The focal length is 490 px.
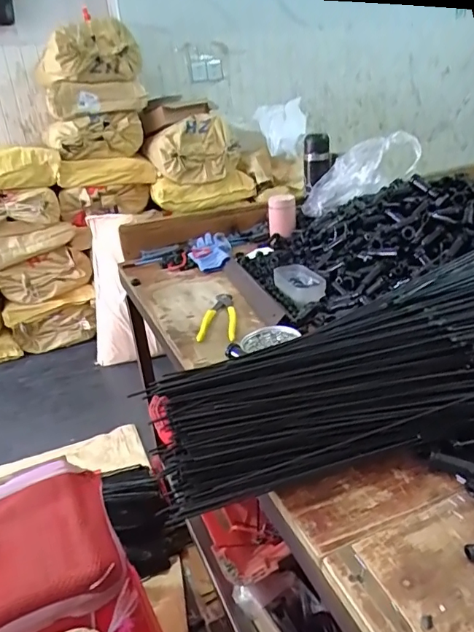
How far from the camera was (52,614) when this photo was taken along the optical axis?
0.702 metres

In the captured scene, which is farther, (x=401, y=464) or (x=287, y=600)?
(x=287, y=600)

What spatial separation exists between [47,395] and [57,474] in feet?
3.877

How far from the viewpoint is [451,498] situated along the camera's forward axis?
45.6cm

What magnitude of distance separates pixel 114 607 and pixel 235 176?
1707mm

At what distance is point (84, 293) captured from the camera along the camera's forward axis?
2239 millimetres

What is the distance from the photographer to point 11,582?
0.705 m

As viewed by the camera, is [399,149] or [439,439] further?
[399,149]

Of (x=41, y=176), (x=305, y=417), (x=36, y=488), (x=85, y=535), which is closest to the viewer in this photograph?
(x=305, y=417)

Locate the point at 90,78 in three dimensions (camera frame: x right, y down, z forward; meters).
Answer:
(-0.590, -0.954, 1.973)

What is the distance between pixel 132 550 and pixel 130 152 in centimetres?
175.0

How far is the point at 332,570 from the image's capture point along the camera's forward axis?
0.402m

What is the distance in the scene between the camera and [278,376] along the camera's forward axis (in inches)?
19.80

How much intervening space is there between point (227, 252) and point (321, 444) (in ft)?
2.283

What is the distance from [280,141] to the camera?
2095 mm

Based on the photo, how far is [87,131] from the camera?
6.780 ft

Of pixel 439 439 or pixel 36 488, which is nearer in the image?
pixel 439 439

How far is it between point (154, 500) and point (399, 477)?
38.02 inches

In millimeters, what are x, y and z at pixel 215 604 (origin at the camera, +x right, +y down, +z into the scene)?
(-51, 679, 1155)

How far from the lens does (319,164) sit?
3.875ft

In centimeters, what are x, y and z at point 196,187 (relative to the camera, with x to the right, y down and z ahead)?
(-17.5, -55.3, 212.1)

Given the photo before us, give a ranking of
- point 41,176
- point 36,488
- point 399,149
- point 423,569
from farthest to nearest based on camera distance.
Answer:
point 41,176 → point 399,149 → point 36,488 → point 423,569

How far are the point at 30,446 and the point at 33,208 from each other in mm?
958
